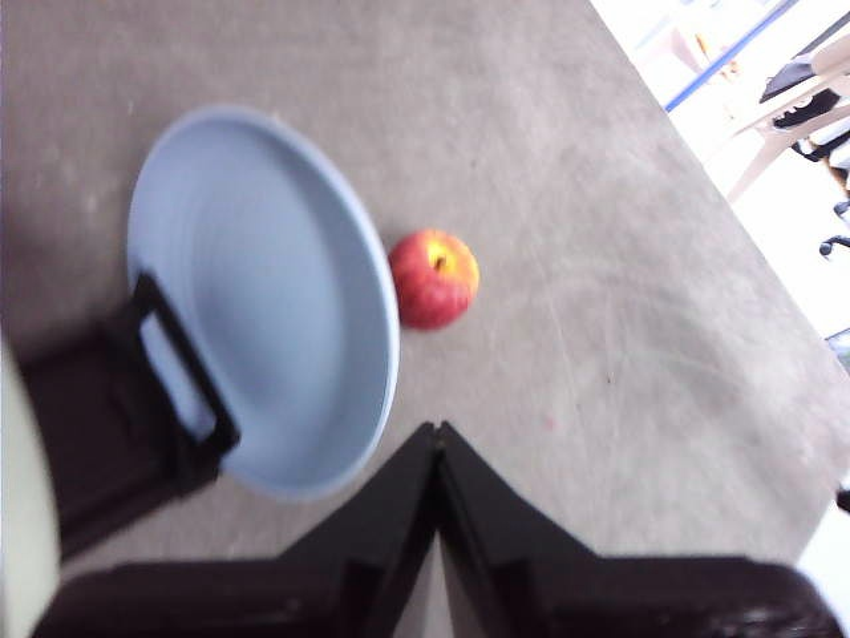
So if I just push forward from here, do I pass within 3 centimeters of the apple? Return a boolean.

false

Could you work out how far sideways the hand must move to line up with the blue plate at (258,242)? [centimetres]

left 9.8 centimeters

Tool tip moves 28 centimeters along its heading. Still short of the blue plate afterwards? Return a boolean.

false

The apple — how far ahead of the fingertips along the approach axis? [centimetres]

32.4 centimeters

